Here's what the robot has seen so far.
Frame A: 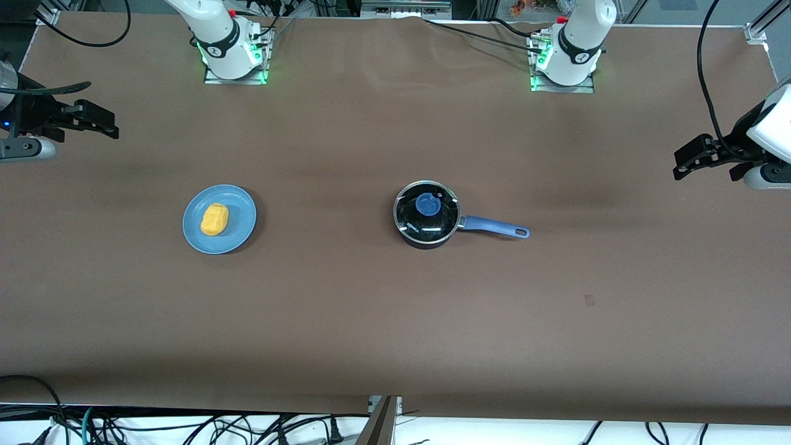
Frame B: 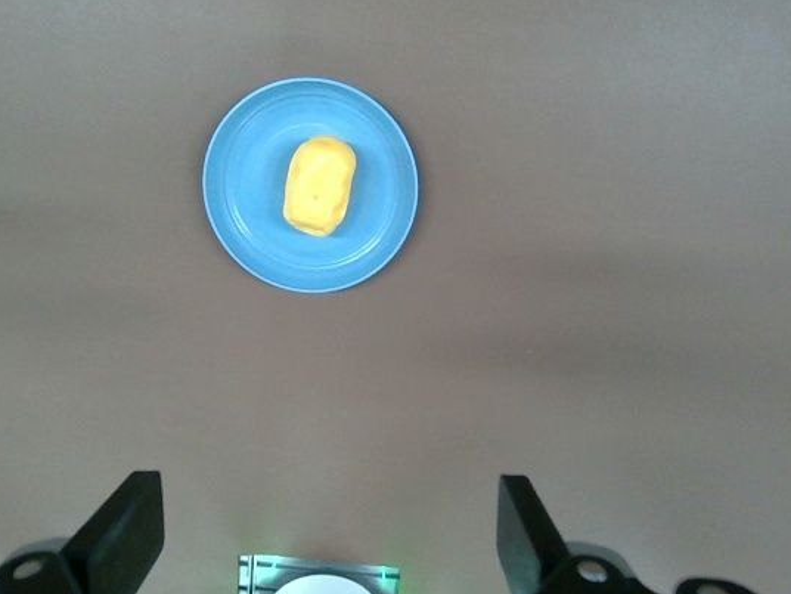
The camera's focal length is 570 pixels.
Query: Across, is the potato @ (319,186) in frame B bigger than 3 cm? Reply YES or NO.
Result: YES
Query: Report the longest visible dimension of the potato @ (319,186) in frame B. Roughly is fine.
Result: 9 cm
